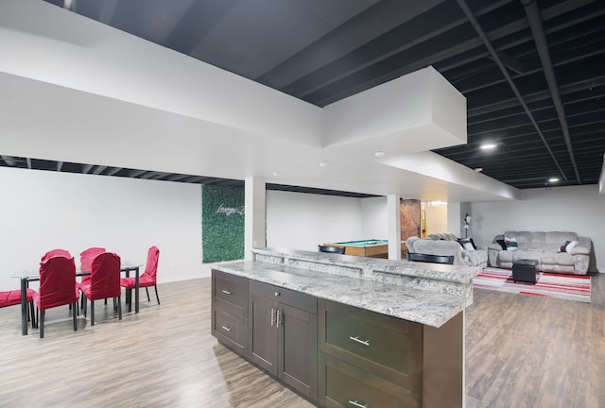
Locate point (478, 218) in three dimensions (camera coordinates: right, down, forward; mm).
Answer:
(6528, 543, 10969)

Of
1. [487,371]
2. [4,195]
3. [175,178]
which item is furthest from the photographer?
[175,178]

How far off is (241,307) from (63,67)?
237 centimetres

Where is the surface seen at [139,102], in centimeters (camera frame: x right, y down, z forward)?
(-93, -58, 168)

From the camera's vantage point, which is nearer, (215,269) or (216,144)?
(216,144)

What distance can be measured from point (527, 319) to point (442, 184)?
8.05 ft

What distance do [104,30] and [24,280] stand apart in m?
3.82

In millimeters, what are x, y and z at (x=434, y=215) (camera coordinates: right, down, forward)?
(5773, 517, 12969)

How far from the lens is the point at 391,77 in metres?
2.16

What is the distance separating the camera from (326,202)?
10742 mm

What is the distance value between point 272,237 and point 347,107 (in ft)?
22.6

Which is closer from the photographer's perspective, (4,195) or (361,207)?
(4,195)

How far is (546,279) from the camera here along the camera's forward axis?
295 inches

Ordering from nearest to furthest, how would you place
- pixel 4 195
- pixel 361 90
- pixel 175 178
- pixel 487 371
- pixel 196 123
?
pixel 196 123 < pixel 361 90 < pixel 487 371 < pixel 4 195 < pixel 175 178

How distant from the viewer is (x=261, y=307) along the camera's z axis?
273cm

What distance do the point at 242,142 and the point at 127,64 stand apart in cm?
105

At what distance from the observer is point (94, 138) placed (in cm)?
253

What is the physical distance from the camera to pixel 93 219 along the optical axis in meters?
6.08

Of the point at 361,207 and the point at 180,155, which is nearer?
the point at 180,155

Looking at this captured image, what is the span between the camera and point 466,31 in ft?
5.60

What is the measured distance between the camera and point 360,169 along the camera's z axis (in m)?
4.00

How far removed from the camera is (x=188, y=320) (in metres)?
4.29

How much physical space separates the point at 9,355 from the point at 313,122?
4.05m
